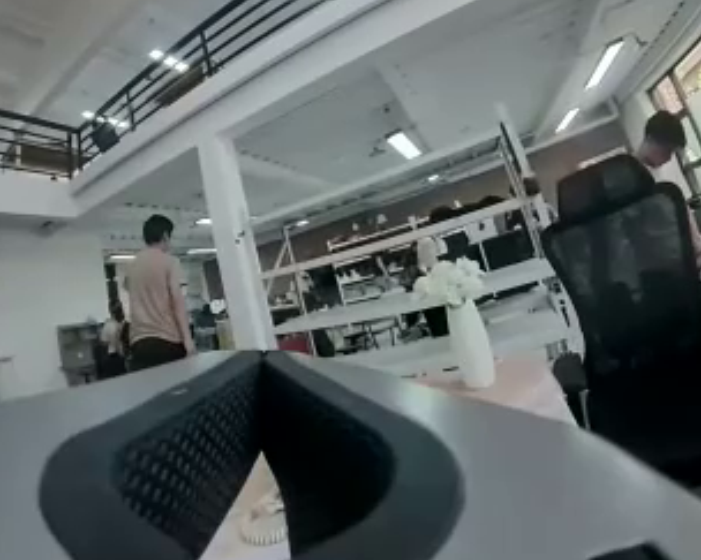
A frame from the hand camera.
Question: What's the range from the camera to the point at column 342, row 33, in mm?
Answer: 1972

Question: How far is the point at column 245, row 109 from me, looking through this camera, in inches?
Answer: 91.8

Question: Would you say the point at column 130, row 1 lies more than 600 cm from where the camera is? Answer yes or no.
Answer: No

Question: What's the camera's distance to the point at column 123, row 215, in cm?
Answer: 438.2

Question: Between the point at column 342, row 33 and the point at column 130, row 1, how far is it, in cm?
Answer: 330.5

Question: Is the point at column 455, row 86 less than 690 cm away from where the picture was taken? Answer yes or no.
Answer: Yes

